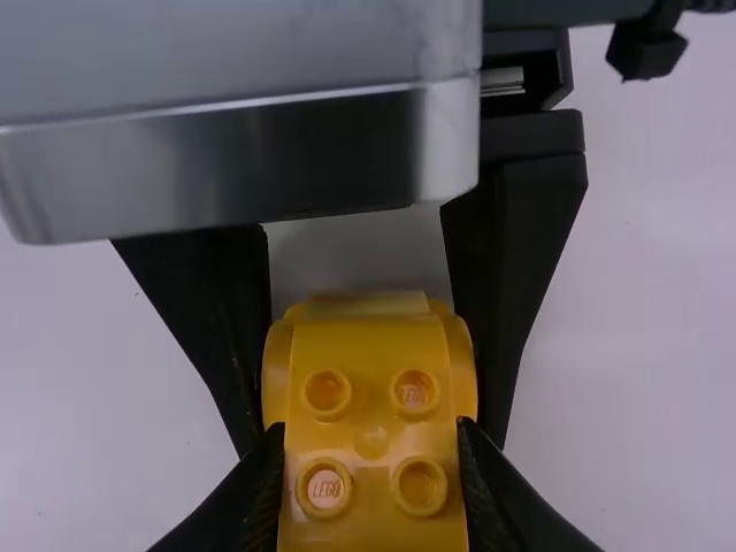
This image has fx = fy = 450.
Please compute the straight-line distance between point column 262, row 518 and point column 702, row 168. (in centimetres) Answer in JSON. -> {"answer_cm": 20.5}
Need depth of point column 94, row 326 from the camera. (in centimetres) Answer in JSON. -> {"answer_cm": 15.4}
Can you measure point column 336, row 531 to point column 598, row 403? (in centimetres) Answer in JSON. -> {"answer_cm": 9.7}
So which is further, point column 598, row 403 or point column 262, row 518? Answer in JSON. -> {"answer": "point column 598, row 403"}
